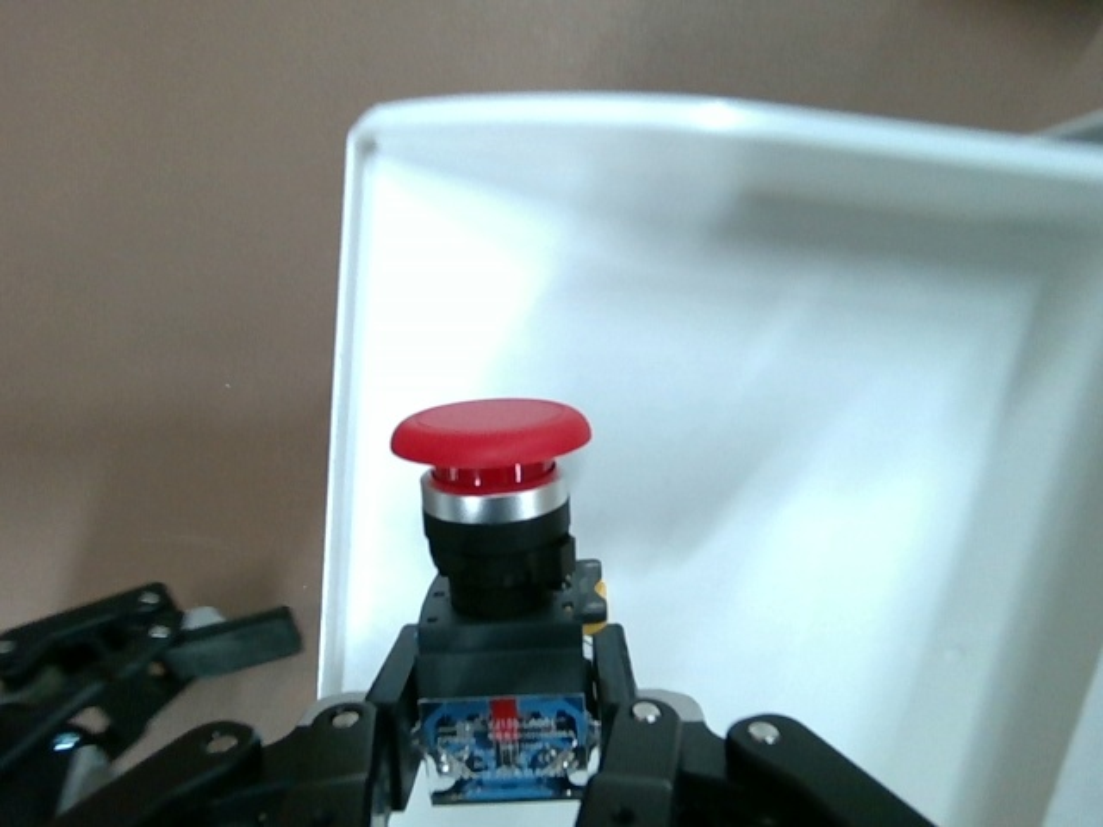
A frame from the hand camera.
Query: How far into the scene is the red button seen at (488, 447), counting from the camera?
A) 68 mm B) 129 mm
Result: B) 129 mm
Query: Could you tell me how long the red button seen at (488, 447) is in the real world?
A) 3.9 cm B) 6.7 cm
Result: A) 3.9 cm
